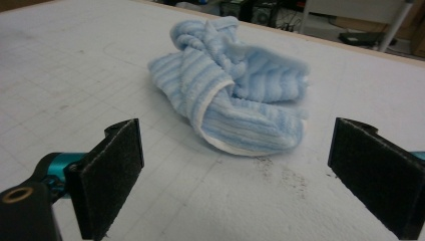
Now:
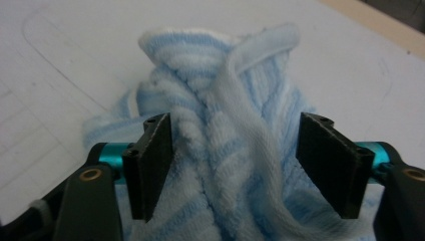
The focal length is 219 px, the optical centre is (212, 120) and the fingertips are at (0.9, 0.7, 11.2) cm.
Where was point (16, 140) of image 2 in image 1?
[111, 83]
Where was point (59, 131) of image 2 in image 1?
[131, 78]
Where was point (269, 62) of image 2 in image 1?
[226, 29]
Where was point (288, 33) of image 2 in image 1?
[232, 18]
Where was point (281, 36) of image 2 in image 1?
[228, 19]
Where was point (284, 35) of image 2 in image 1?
[230, 19]
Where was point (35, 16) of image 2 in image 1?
[108, 46]
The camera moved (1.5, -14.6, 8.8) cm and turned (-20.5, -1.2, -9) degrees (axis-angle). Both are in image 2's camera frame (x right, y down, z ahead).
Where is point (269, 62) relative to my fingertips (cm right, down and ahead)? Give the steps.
In image 1: (226, 29)
Lens distortion: small
With the camera's turn undone = (226, 29) rotated by (20.5, 1.2, 9) degrees = (260, -80)
Disparity in y = -80 − 62 = -142 px
Pixels from centre = -80 − 120 = -200 px
Depth = (focal length × move down − pixels from centre × move ahead) / disparity = (219 × (-14.6) − (-200) × 8.8) / (-142) = (-3197.4 − (-1760)) / (-142) = -1437.4 / (-142) = 10.1 cm
Right of the camera = (x − centre x) × depth / focal length = (269 − 212) × 10.1 / 219 = 2.6 cm
Down from the camera = (y − centre y) × depth / focal length = (62 − 120) × 10.1 / 219 = -2.7 cm
From the fingertips = (right, down, depth) − fingertips = (2.6, -2.7, 10.1) − (0.9, 0.7, 11.2) = (1.7, -3.4, -1.1) cm
Between the fingers? no
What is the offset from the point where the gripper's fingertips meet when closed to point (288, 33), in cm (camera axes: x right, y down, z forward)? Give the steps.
In image 1: (232, 18)
Lens distortion: small
With the camera's turn undone = (232, 18) rotated by (20.5, 1.2, 9) degrees = (271, -96)
Disparity in y = -96 − 33 = -129 px
Pixels from centre = -96 − 120 = -216 px
Depth = (focal length × move down − pixels from centre × move ahead) / disparity = (219 × (-14.6) − (-216) × 8.8) / (-129) = (-3197.4 − (-1900.8)) / (-129) = -1296.6 / (-129) = 10.1 cm
Right of the camera = (x − centre x) × depth / focal length = (288 − 212) × 10.1 / 219 = 3.5 cm
Down from the camera = (y − centre y) × depth / focal length = (33 − 120) × 10.1 / 219 = -4.0 cm
From the fingertips = (right, down, depth) − fingertips = (3.5, -4.0, 10.1) − (0.9, 0.7, 11.2) = (2.6, -4.7, -1.1) cm
Between the fingers? no
